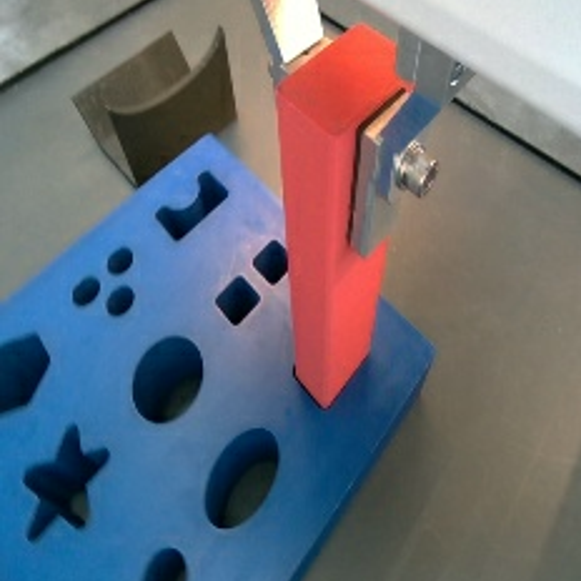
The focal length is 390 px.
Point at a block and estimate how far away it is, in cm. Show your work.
Position in the image: (159, 434)
Endpoints: (25, 288), (309, 557)
Size in the image = sqrt((309 - 25)^2 + (557 - 288)^2) = 391 px
Actual size ≈ 23.2 cm
Depth = focal length * actual size / size in the image = 390 * 23.2 / 391 = 23.1 cm
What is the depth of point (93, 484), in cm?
21.3
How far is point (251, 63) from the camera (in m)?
0.463
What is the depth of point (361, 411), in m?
0.228
